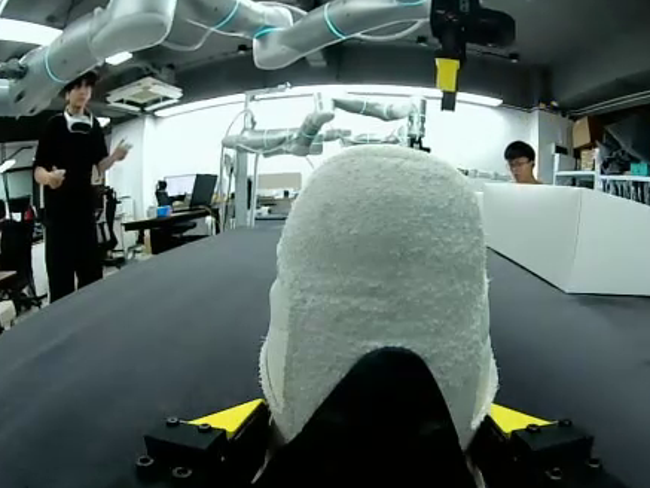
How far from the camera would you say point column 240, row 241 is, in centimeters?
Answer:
It's about 68.1 centimeters away.
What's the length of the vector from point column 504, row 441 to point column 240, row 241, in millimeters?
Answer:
It comes to 665 millimeters.
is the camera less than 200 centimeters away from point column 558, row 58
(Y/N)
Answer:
N
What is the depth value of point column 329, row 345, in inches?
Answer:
It's roughly 3.1 inches from the lens.
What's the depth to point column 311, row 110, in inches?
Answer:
It's 57.3 inches away.
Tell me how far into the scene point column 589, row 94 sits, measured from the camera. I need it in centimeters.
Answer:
About 287.5 centimeters from the camera.
